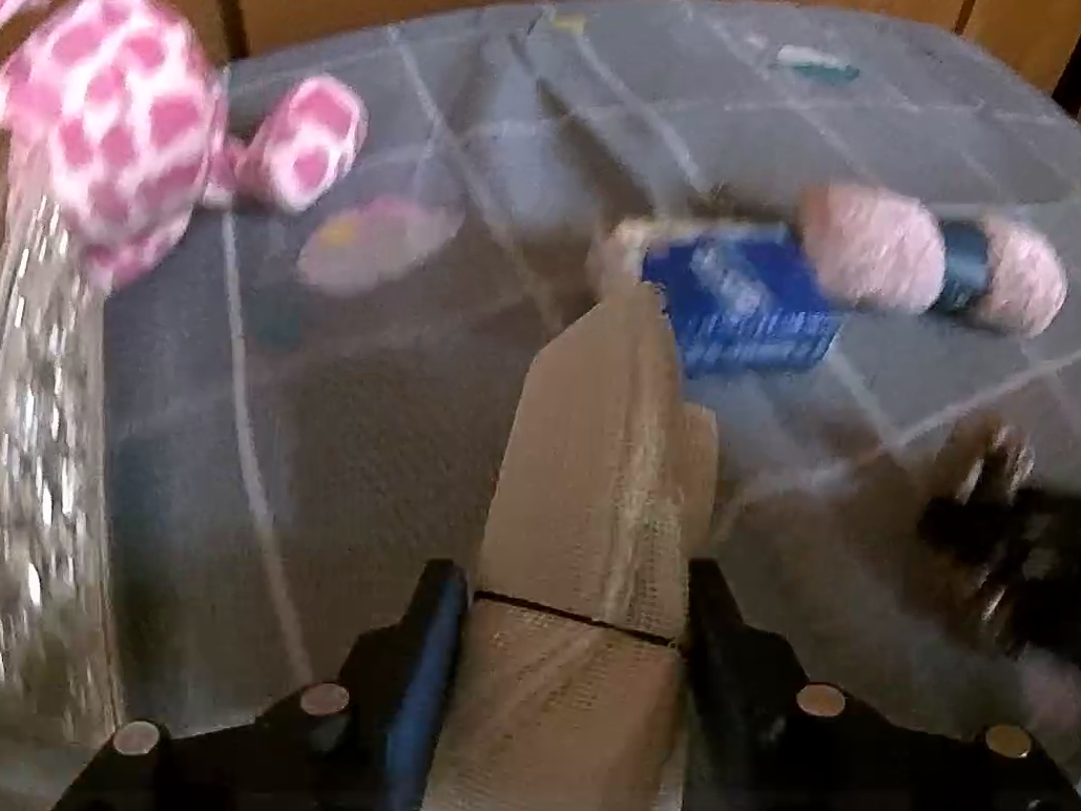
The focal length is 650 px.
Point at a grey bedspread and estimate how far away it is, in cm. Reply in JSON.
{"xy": [387, 410], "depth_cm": 18.5}
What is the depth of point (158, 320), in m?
0.197
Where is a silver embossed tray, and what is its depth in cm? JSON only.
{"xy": [19, 473], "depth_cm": 9.3}
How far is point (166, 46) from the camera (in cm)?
15.1
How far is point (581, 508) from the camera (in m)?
0.110
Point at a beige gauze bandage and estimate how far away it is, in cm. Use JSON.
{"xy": [591, 515], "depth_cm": 10.8}
